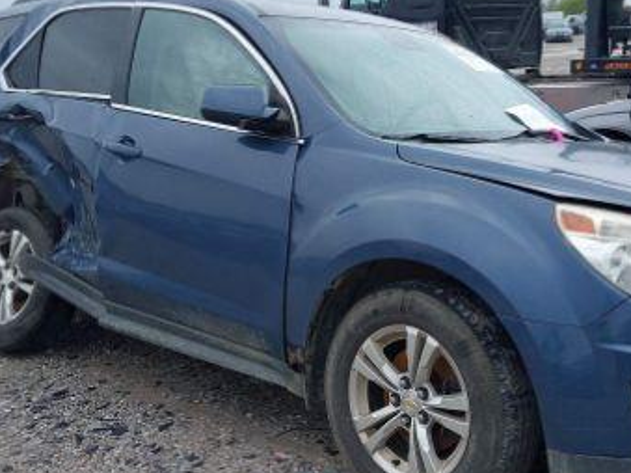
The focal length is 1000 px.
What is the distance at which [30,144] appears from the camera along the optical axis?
4757 mm

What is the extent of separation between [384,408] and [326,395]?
25 centimetres

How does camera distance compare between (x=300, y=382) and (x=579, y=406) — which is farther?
(x=300, y=382)

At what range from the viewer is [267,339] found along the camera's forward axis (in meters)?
3.60

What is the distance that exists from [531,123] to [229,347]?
152cm

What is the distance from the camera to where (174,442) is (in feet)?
13.1

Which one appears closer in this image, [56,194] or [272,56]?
[272,56]

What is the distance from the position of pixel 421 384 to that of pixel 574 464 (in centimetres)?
54

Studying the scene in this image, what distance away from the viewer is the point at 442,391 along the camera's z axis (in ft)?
10.3

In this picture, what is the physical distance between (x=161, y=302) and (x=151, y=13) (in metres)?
1.29

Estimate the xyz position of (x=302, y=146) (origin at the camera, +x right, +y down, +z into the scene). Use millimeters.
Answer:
(-45, -320, 3556)

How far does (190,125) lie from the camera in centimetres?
397

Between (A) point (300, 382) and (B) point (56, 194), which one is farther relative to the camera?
(B) point (56, 194)

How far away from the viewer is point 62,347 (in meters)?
5.20

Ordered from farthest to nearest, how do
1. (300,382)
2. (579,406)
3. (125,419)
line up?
(125,419) → (300,382) → (579,406)

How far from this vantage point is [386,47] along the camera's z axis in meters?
4.20

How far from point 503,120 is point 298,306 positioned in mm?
1229

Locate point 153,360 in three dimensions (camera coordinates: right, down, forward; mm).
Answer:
(-799, 614, 5003)

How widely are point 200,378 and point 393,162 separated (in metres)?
1.83

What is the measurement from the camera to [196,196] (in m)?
3.83

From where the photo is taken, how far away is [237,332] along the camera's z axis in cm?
371

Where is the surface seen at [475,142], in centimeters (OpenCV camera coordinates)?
(58, -34, 359)

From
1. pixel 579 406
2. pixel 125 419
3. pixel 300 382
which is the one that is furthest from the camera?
pixel 125 419
